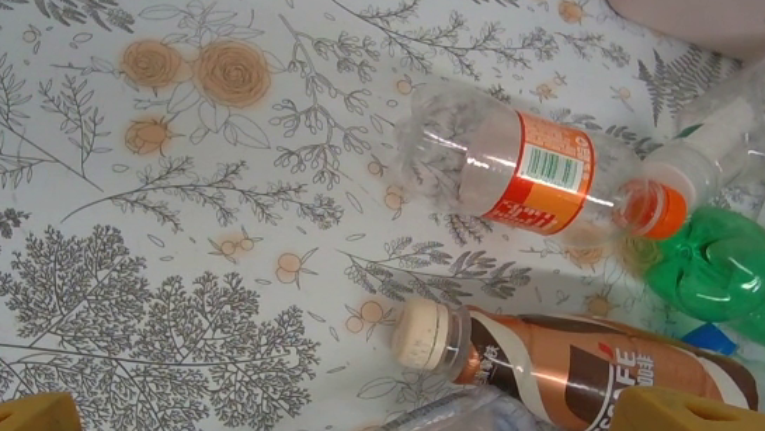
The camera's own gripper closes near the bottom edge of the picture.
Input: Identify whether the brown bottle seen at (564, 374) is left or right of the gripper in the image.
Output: The brown bottle seen at (564, 374)? right.
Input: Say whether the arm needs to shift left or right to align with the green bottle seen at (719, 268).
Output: The answer is right.
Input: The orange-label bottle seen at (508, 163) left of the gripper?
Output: no
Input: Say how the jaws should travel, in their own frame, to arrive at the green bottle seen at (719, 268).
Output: Shift 7.8 inches to the right, 3.1 inches down and 7.1 inches forward.
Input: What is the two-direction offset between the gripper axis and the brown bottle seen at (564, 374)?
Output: The alignment correction needed for the brown bottle seen at (564, 374) in the end effector's frame is 3.9 inches to the right and 3.9 inches down.
